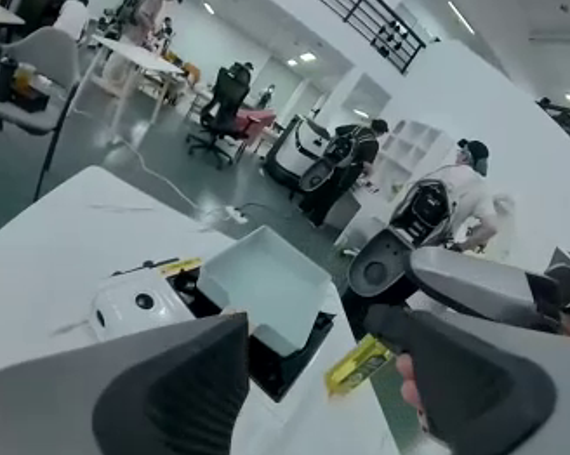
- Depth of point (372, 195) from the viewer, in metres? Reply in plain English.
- Point (372, 195) sits about 2.97 m away.
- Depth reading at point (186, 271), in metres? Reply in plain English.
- I'd say 0.37 m.
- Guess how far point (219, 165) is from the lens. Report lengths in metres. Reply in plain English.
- I'd estimate 3.12 m.
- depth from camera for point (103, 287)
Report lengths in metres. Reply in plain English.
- 0.30 m.
